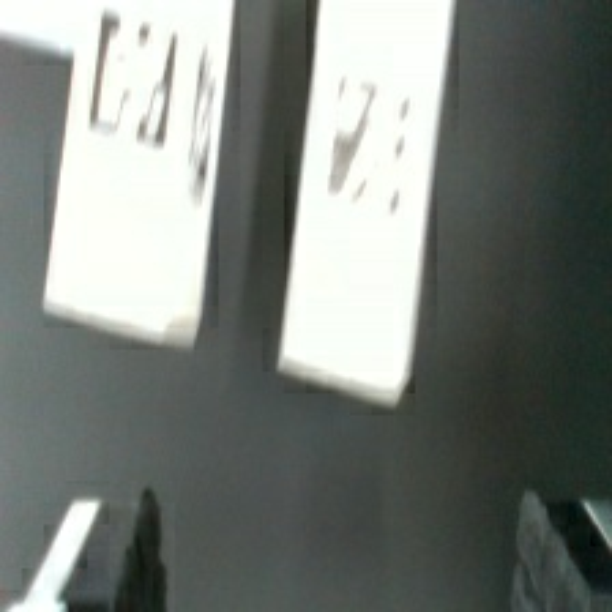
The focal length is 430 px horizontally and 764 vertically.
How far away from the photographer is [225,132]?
0.507 ft

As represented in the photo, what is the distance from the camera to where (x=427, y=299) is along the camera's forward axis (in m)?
0.151

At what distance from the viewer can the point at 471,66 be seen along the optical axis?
0.157 m

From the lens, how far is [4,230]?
15.0cm

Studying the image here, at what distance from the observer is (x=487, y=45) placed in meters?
0.158
